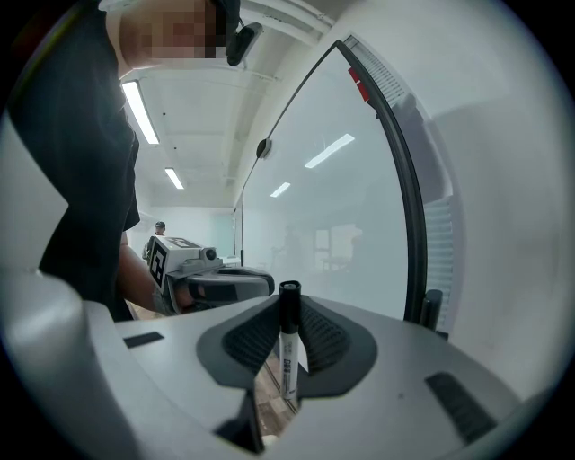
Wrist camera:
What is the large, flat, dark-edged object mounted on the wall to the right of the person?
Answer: It is a whiteboard with a dark frame.
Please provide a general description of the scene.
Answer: A gripper holds a marker with a black cap in front of a large whiteboard on a white wall. On the left, a person in dark clothing holds a device bearing a black-and-white square marker, and another person is visible in the background. Bright linear lights illuminate the room from the ceiling.
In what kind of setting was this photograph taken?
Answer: The photograph was taken indoors, in a brightly lit room with white walls and ceiling lights.
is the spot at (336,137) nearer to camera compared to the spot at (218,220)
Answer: yep
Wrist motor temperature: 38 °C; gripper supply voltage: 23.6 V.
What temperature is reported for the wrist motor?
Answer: The reported wrist motor temperature is 38 °C.
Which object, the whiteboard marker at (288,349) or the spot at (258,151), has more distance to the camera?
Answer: the spot at (258,151)
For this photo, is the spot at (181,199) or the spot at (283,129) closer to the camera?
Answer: the spot at (283,129)
